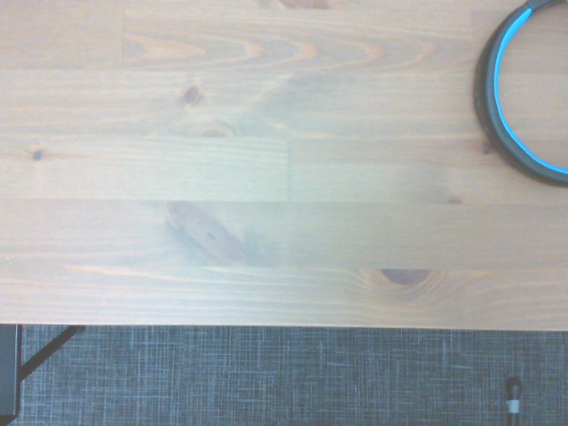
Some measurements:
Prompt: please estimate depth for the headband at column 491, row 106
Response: roughly 348 millimeters

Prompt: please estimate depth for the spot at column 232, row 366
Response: roughly 1165 millimeters

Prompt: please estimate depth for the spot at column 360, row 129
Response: roughly 374 millimeters

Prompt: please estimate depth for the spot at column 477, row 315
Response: roughly 368 millimeters

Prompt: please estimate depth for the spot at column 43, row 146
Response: roughly 377 millimeters

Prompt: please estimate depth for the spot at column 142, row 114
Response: roughly 377 millimeters

